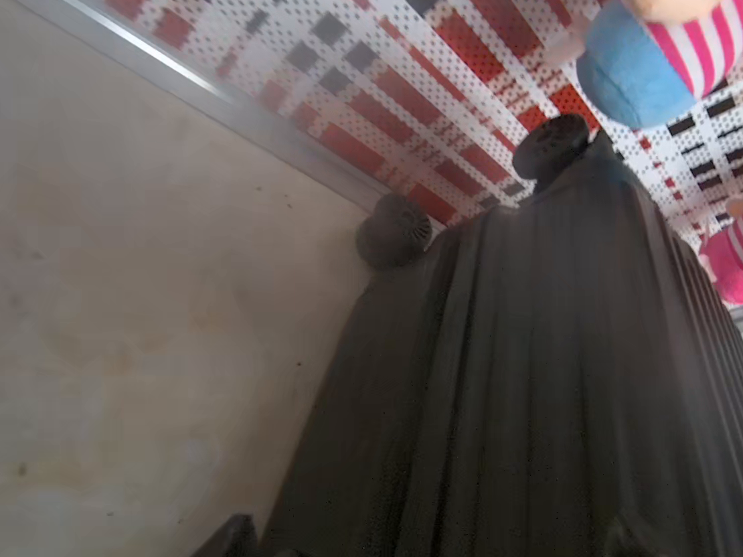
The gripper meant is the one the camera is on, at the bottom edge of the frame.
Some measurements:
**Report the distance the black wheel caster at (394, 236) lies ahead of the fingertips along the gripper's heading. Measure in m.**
0.261 meters

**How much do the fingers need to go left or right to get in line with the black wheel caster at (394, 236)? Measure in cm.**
left by 2.6 centimeters

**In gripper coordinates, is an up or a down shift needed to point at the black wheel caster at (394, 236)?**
down

